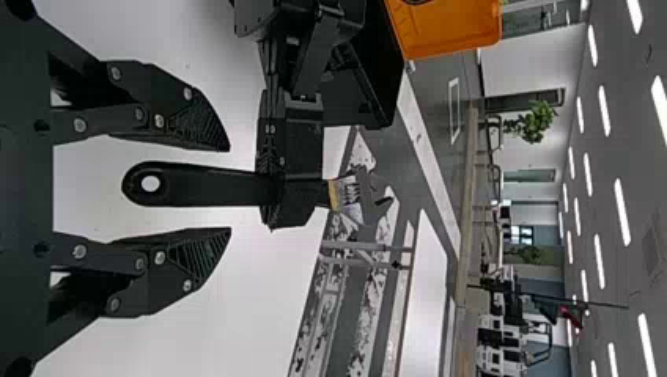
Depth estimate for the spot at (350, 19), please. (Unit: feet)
0.8

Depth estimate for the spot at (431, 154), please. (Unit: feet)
15.7

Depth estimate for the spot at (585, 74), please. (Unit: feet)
26.9

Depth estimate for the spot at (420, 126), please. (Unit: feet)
14.1

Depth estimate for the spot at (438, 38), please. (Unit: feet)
2.1

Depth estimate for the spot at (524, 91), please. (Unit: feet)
30.5

